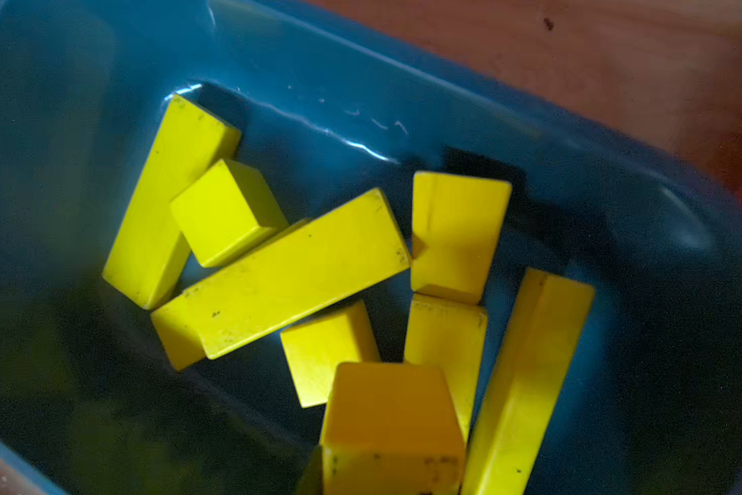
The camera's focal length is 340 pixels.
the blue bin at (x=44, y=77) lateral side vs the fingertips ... Left.
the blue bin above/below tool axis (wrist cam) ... Up 9.1 centimeters.
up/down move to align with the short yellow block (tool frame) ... Up 2.8 centimeters.
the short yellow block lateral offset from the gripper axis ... Right 0.5 centimeters.
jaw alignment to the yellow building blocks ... Left 3.3 centimeters and up 2.6 centimeters.
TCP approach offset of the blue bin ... 8.0 centimeters.
